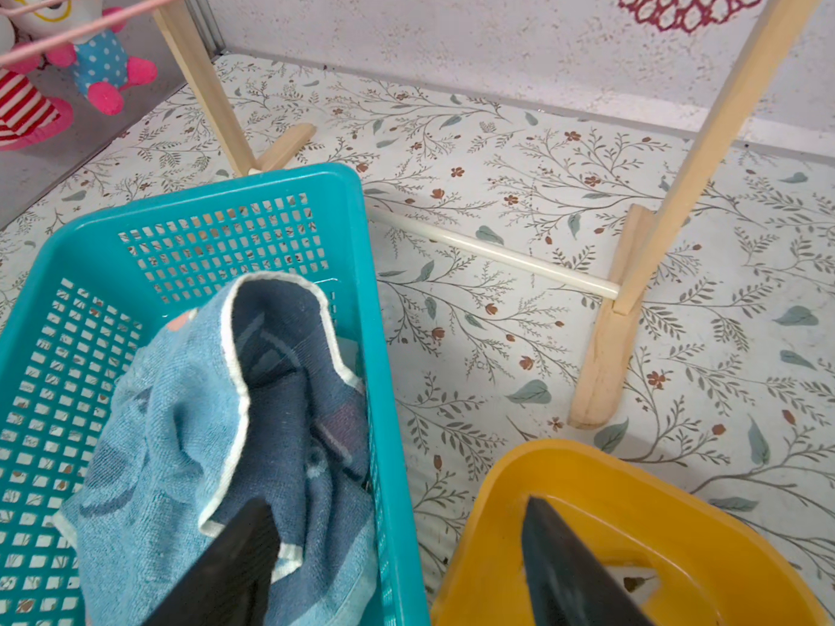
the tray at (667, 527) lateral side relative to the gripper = right
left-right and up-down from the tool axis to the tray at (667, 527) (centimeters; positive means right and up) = 15.8, -13.3
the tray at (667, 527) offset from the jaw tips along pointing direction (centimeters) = 9.4
